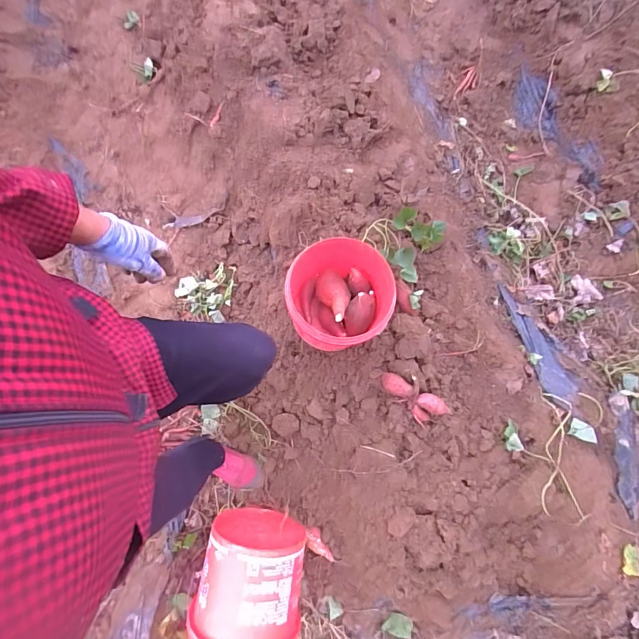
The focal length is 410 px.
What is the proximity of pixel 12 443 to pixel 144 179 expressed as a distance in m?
1.621

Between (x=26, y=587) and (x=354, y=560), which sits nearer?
(x=26, y=587)

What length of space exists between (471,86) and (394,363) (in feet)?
4.248

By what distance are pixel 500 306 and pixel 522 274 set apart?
185 mm

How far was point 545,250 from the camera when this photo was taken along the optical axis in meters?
1.431

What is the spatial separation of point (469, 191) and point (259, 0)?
116.7 centimetres

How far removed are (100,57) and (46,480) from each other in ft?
7.101

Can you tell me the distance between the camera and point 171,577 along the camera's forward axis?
3.452 ft

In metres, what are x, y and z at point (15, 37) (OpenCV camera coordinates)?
(-1.339, -1.242, 1.797)

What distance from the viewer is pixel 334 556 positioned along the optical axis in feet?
3.403

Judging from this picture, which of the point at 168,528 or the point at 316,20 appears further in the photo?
the point at 316,20

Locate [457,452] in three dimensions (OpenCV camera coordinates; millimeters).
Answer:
(374, 361, 1105)

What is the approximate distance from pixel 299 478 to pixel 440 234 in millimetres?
811

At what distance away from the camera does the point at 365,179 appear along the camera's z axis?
137.0cm

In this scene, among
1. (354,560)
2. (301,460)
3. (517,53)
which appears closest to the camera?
(354,560)

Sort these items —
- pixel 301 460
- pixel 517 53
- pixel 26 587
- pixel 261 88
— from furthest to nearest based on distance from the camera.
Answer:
pixel 517 53
pixel 261 88
pixel 301 460
pixel 26 587

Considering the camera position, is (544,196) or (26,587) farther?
(544,196)

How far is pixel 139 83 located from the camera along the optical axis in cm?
166.8

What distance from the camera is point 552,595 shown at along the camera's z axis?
986 millimetres

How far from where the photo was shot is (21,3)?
1.950 meters

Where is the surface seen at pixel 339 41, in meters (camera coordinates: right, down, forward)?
(0.082, -1.118, 1.639)

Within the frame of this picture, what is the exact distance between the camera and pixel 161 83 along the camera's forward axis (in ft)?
5.462

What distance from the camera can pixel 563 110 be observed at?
1.517 meters
